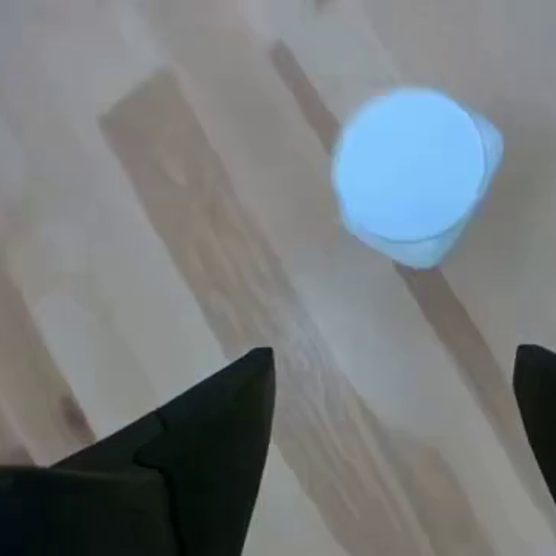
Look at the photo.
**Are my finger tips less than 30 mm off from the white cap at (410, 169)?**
No.

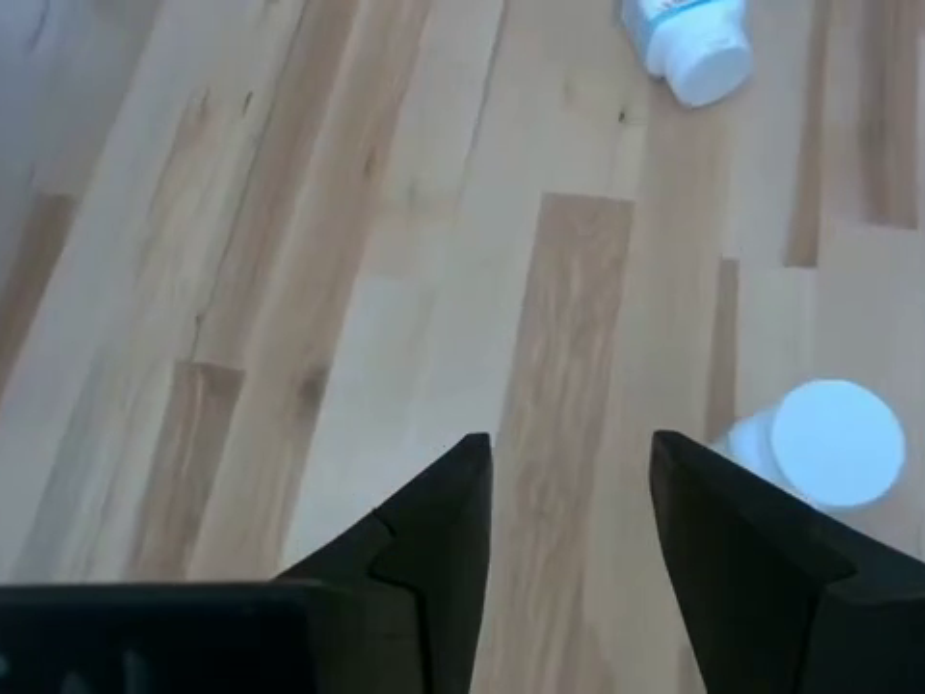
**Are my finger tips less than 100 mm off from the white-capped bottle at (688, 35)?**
No.

